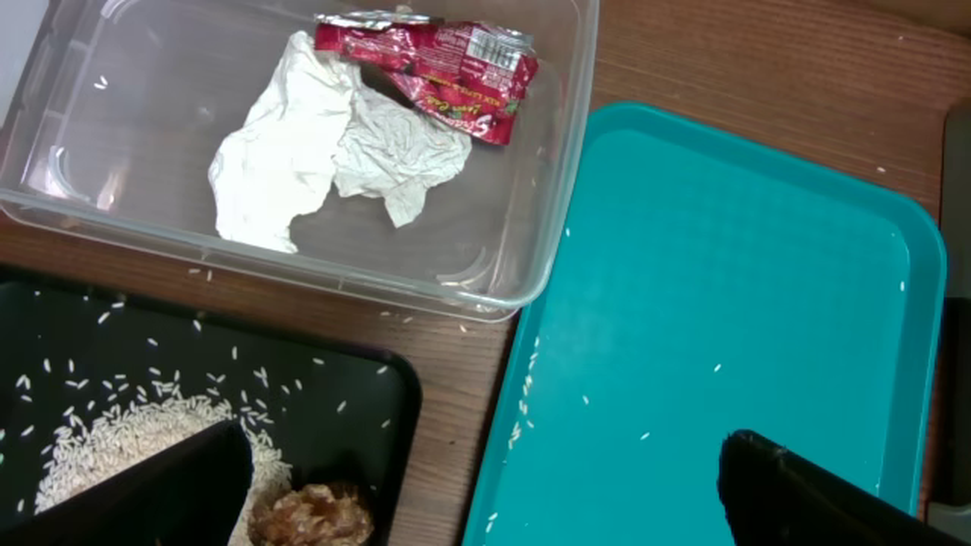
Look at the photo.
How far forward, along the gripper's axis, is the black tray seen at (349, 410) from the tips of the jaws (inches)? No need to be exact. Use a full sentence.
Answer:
To be level with the black tray seen at (349, 410), the gripper must still advance 7 in.
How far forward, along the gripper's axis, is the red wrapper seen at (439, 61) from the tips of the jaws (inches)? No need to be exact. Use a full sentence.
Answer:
To be level with the red wrapper seen at (439, 61), the gripper must still advance 10 in.
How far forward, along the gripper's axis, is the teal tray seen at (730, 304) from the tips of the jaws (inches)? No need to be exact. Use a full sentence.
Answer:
To be level with the teal tray seen at (730, 304), the gripper must still advance 9 in.
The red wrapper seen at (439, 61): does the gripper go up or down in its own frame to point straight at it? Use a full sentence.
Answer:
To aim directly at the red wrapper seen at (439, 61), the end effector must shift, in its own frame, up.
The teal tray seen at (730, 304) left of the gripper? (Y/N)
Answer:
N
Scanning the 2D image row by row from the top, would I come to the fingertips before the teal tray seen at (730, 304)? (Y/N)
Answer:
N.
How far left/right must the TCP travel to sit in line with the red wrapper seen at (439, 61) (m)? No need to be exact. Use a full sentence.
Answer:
The left/right displacement of the red wrapper seen at (439, 61) relative to the tool tip is 0.03 m to the left.
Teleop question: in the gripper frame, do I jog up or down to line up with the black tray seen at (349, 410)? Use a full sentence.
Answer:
To aim directly at the black tray seen at (349, 410), the end effector must shift, in its own frame, down.
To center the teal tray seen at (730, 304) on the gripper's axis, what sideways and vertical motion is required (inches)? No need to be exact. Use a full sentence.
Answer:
The sideways and vertical offset from the gripper's axis to the teal tray seen at (730, 304) is 7 in to the right and 4 in down.
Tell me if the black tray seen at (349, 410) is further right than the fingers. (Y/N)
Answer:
N
